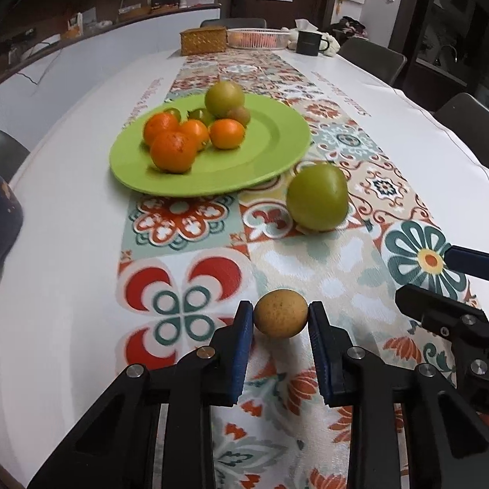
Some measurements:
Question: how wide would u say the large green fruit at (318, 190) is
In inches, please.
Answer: approximately 1.6 in

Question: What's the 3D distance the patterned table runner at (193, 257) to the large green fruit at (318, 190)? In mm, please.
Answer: approximately 95 mm

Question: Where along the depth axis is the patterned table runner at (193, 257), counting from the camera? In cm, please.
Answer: approximately 15.8 cm

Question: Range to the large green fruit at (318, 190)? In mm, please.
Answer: approximately 149 mm

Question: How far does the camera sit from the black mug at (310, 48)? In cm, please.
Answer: approximately 62.0 cm

